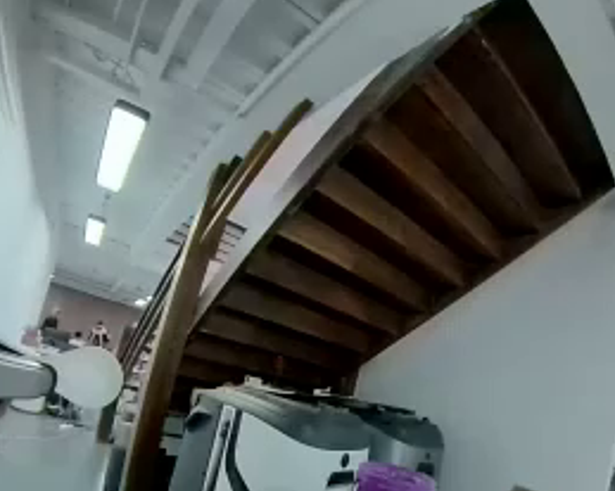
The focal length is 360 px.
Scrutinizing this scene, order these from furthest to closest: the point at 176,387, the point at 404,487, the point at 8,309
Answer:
1. the point at 8,309
2. the point at 176,387
3. the point at 404,487

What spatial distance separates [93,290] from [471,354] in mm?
5171

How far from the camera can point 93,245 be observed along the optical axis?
457.3 cm

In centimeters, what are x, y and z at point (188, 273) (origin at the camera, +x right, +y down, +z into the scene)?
(-70.3, 15.1, 208.5)

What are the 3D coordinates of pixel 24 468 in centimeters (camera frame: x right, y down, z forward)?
(-234.2, 162.8, 209.3)

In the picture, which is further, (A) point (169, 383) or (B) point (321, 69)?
(A) point (169, 383)

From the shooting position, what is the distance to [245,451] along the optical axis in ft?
3.37

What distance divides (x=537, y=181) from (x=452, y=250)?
23.42 inches

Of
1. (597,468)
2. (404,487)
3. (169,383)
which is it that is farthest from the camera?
(169,383)

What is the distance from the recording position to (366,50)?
53.22 inches

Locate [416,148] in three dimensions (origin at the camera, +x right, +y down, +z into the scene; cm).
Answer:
(47.1, -44.0, 156.8)

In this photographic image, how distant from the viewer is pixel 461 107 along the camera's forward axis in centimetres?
141.9

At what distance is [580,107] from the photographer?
4.513 feet

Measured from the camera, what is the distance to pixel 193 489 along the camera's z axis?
3.529ft

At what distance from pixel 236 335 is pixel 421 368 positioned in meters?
1.19

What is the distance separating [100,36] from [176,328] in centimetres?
154.9

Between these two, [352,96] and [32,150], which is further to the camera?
[32,150]

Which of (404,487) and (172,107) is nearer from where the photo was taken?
(404,487)

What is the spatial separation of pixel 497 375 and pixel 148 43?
7.829 feet

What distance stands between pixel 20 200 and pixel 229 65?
2.12 meters

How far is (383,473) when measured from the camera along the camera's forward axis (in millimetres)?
645

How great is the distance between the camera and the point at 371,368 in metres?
2.40

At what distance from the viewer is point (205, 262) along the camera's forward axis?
214.6cm
